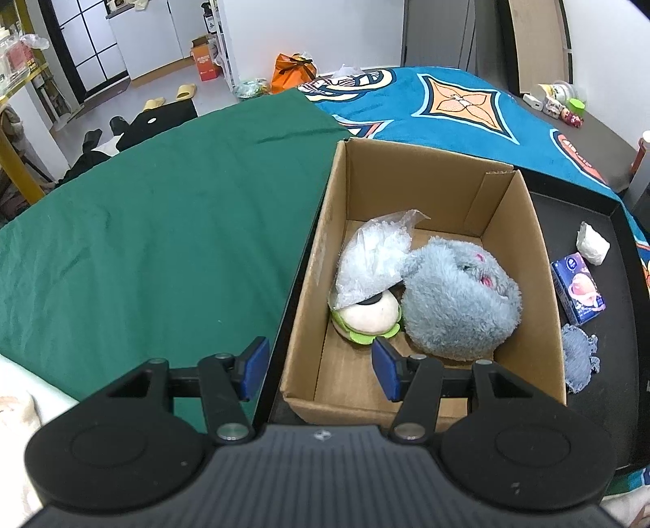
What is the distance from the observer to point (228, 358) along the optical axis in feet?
0.332

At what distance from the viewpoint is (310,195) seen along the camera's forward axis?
33.7cm

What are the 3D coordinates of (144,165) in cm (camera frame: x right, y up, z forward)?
(-28.9, 17.1, 41.1)

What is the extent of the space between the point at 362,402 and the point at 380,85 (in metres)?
0.524

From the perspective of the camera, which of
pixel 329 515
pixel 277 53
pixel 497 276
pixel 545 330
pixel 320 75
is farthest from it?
pixel 320 75

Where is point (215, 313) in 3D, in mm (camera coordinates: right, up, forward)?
(-98, -39, 268)

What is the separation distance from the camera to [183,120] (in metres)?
0.931

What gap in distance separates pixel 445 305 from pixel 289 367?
10.4 centimetres

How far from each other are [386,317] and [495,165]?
0.152 metres

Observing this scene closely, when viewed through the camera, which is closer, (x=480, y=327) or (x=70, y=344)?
(x=480, y=327)

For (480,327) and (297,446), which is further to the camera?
(480,327)

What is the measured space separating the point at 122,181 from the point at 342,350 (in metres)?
0.433

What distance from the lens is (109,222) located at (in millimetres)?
353

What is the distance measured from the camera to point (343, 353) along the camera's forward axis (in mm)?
222

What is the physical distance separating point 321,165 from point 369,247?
0.673 feet

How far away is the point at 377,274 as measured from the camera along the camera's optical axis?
20.4cm

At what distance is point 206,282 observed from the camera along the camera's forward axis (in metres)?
0.287

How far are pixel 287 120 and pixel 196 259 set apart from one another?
0.882 feet

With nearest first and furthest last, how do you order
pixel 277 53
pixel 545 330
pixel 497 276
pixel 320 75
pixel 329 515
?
pixel 329 515, pixel 545 330, pixel 497 276, pixel 277 53, pixel 320 75

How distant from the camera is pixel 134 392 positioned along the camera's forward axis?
0.075 meters

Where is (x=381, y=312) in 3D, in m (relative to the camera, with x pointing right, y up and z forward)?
(0.042, -0.029, 0.207)

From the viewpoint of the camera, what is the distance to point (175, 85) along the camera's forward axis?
163.2 cm

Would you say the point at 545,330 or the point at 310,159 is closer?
the point at 545,330
